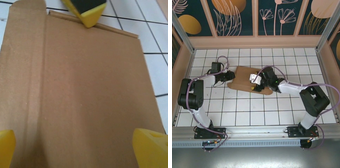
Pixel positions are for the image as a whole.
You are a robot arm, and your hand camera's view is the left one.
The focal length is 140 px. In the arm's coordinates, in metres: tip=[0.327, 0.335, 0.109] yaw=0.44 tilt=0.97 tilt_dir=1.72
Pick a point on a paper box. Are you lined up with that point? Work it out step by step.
Paper box: pixel (81, 87)
Going straight down, the gripper lands at: (55, 141)
Gap right in the picture ~ 0.029 m
Gap up in the picture ~ 0.059 m
Picture right, in the arm's axes = (cos(yaw), sin(yaw)) = (cos(0.44), sin(0.44)) = (0.905, 0.426)
Picture up, in the arm's axes = (-sin(yaw), cos(yaw)) = (-0.426, 0.905)
Move = gap right * picture right + gap up * picture up = 0.029 * (0.905, 0.426) + 0.059 * (-0.426, 0.905) = (0.001, 0.066) m
New position = tip + move = (0.327, 0.335) + (0.001, 0.066) = (0.328, 0.401) m
Distance to move = sqrt(0.001**2 + 0.066**2) = 0.066 m
Lined up (within 0.02 m)? 0.066 >= 0.02, so no
